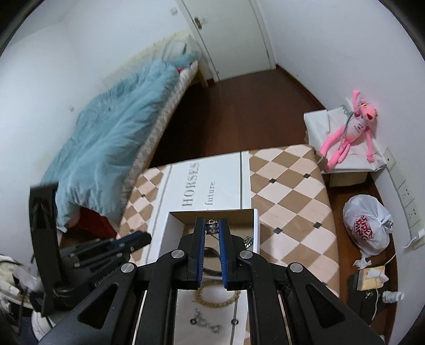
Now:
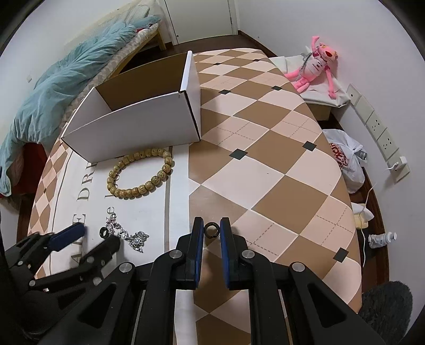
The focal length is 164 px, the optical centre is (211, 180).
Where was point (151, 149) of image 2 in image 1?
hidden
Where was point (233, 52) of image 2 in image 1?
[286, 156]
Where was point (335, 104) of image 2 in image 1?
[372, 169]
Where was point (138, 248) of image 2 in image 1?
[216, 331]
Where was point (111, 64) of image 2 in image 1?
[160, 122]
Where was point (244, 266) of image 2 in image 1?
on the gripper
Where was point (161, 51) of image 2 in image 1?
[203, 88]
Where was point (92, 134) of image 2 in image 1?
hidden
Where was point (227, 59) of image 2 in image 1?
[280, 173]
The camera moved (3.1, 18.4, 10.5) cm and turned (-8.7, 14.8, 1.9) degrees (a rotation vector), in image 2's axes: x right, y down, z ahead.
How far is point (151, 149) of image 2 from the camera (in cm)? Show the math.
Same point in image 1: hidden, so can't triangulate
Depth by eye ≈ 18.3 cm
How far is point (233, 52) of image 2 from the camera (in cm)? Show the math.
Same point in image 1: (286, 156)
Lens distortion: too large to triangulate
Depth by eye ≈ 30.5 cm
